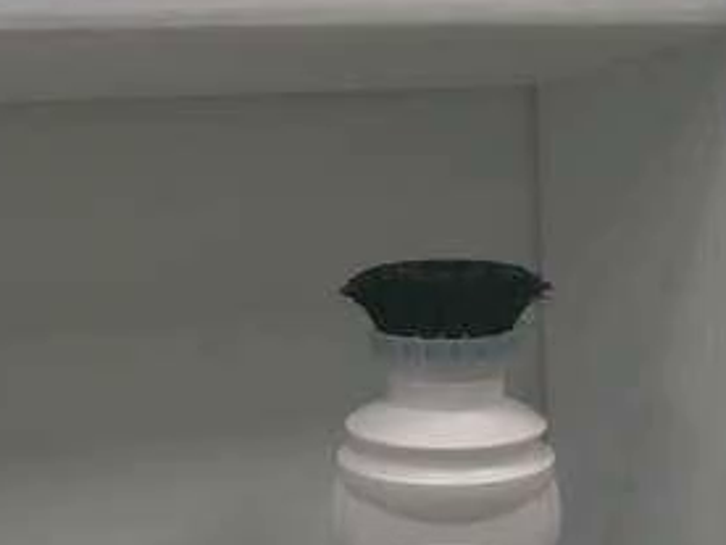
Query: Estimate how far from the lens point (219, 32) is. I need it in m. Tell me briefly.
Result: The z-distance from the camera to point (219, 32) is 0.164 metres.
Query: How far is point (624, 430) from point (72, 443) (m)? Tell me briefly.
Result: Straight-line distance, point (624, 430) to point (72, 443): 0.130 metres.
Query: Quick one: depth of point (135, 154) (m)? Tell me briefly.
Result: Seen from the camera, point (135, 154) lies at a depth of 0.250 metres.
